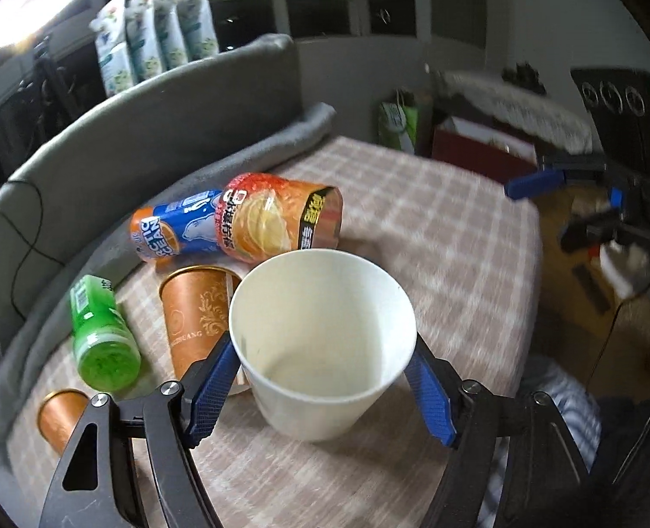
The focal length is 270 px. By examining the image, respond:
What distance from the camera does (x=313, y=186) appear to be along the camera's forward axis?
0.209 metres

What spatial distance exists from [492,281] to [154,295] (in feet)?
1.153

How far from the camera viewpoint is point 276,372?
148 millimetres

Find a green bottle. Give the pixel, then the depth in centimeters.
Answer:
(101, 335), 15.0 centimeters

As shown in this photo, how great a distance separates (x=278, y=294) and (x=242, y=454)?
125 millimetres

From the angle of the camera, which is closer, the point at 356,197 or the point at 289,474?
the point at 289,474

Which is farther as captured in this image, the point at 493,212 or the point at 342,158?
the point at 342,158

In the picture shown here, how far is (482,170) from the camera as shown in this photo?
1.976 feet

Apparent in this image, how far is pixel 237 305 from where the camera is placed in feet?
0.342

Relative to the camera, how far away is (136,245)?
239 mm

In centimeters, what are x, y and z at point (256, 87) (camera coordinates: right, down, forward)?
(-10.9, -28.5, 34.9)

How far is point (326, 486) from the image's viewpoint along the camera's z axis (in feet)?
0.422

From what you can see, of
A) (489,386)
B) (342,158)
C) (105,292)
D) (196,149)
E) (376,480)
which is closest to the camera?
(376,480)

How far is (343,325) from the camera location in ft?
0.479

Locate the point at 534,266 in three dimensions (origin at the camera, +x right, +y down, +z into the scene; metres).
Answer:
(0.230, 0.003, 0.225)

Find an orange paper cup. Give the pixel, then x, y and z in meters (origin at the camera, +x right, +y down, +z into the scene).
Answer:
(197, 318), at (-0.083, 0.036, 0.156)

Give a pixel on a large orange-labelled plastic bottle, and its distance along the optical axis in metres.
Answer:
(278,224), 0.198 metres

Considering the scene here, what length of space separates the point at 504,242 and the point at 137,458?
421mm

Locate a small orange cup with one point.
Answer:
(61, 418)

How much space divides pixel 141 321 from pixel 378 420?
244mm

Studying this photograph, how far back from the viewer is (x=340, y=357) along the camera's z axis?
0.153 metres

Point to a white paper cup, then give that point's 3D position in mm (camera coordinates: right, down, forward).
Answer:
[321,345], at (-2, 48, 154)
